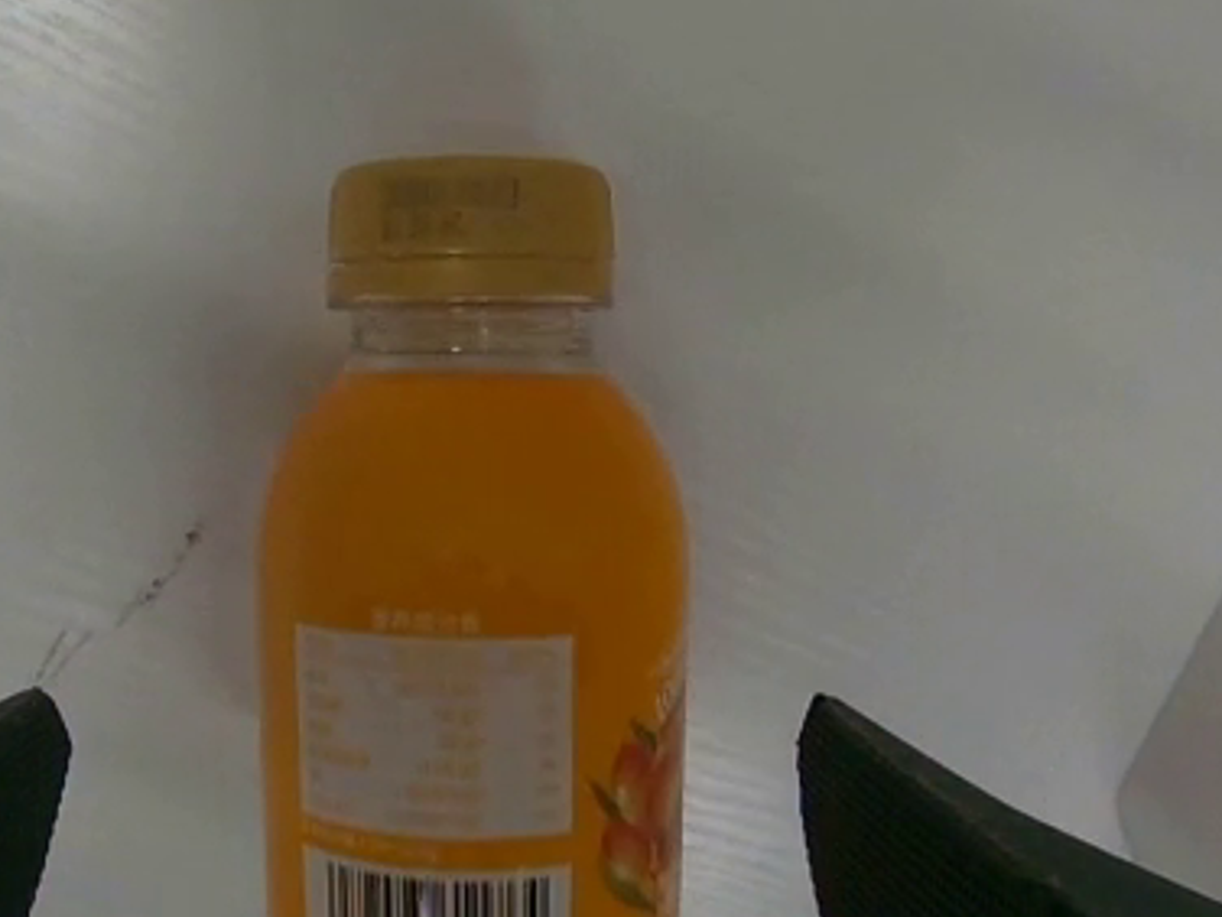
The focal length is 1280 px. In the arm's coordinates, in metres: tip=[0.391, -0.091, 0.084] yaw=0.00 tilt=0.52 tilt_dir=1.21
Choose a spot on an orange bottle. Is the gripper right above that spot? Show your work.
Orange bottle: at (476, 694)
Spot straight below the gripper: (406, 668)
Error right in the image ~ 0.008 m
Error up in the image ~ -0.003 m
Image right, in the arm's axes = (cos(yaw), sin(yaw)) = (cos(0.00), sin(0.00)) = (1.000, 0.000)
Image up, in the arm's axes = (-sin(yaw), cos(yaw)) = (0.000, 1.000)
Move = error right * image right + error up * image up = 0.008 * (1.000, 0.000) + (-0.003) * (0.000, 1.000) = (0.008, -0.003) m
Goal = tip + move = (0.391, -0.091) + (0.008, -0.003) = (0.399, -0.094) m
Distance to move = sqrt(0.008**2 + (-0.003)**2) = 0.009 m
Lined up (within 0.02 m)? 0.009 < 0.02, so yes
